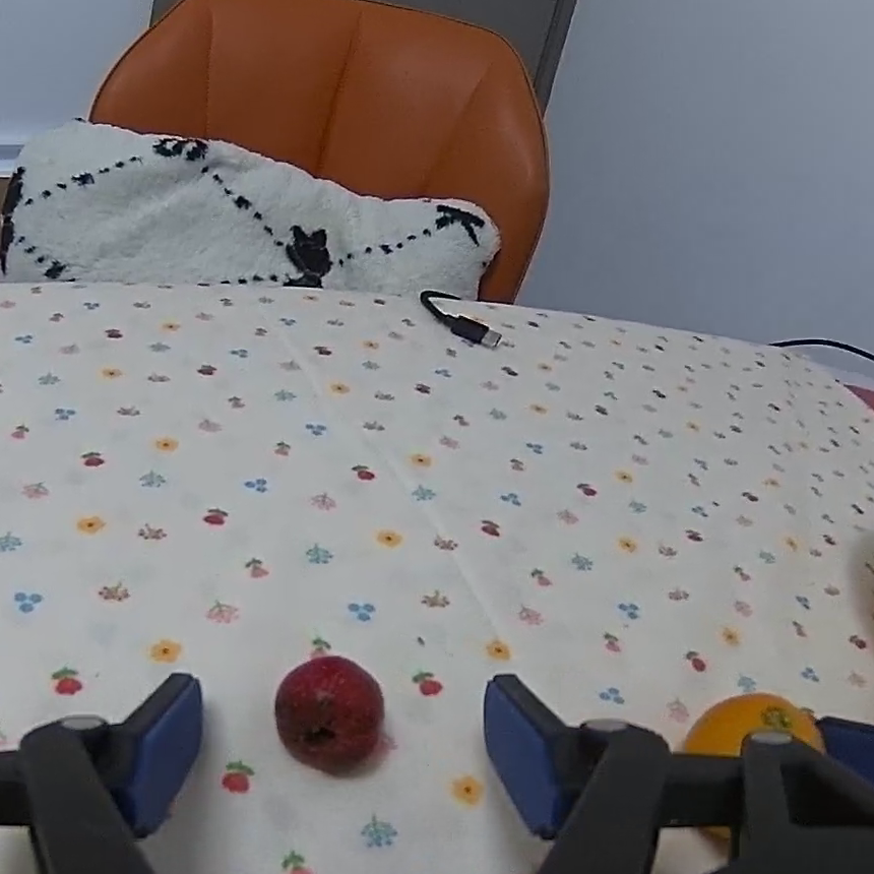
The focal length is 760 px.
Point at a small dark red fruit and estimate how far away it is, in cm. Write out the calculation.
Location: (328, 712)
Edges: (274, 718), (384, 712)
Size in pixels = √((384 - 274)² + (718 - 712)²) = 110 px
Real size ≈ 2.4 cm
Depth = focal length · real size / size in pixels = 760 · 2.4 / 110 = 16.6 cm
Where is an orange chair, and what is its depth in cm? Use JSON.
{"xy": [347, 87], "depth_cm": 74.4}
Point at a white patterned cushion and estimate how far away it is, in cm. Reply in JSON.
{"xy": [245, 225], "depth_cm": 66.5}
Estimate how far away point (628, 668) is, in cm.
21.1
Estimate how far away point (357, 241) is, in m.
0.696
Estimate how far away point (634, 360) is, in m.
0.401
